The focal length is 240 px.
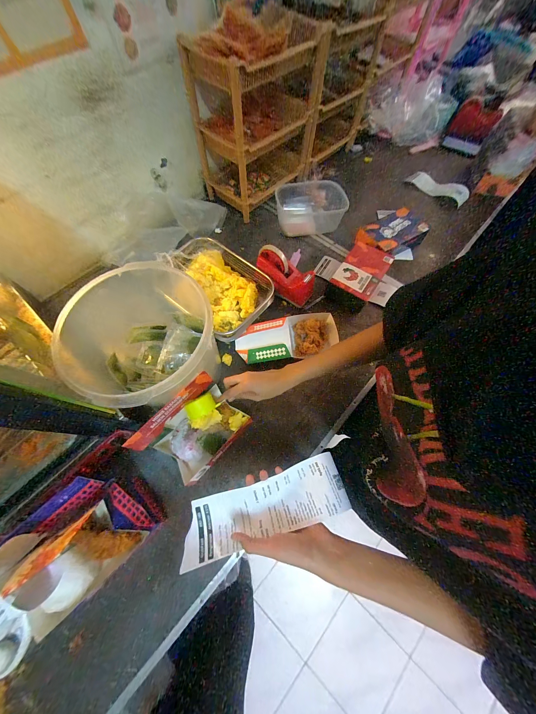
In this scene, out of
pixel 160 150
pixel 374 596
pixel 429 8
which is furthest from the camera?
pixel 429 8

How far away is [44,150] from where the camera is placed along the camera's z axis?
0.48 meters

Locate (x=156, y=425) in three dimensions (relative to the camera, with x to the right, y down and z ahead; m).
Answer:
(-0.191, 0.117, 0.408)

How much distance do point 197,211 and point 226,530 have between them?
2.546 feet

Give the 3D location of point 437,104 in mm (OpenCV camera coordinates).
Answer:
(623, -928, 873)

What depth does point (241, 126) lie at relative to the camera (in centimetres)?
65.2

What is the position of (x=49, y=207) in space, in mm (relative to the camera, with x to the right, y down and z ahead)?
(-496, -339, 540)

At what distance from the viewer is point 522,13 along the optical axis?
0.99m

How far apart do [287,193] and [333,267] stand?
27.5cm

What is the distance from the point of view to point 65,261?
24.86 inches

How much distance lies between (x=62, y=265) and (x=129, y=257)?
18.8 cm

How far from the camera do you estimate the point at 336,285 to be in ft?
2.02

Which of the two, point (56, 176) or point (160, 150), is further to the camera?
point (160, 150)

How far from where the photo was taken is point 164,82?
1.924 feet

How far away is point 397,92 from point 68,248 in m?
1.30

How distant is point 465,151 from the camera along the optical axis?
3.101 ft

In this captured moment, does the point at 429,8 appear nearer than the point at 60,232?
No

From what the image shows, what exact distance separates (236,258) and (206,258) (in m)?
0.08

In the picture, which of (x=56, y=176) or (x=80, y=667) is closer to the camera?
(x=80, y=667)

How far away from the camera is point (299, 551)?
0.923ft

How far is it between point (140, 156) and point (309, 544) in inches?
35.68

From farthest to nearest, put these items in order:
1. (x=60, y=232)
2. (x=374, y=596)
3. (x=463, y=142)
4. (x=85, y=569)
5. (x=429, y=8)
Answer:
(x=463, y=142), (x=429, y=8), (x=60, y=232), (x=85, y=569), (x=374, y=596)

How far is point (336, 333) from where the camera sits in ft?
1.95
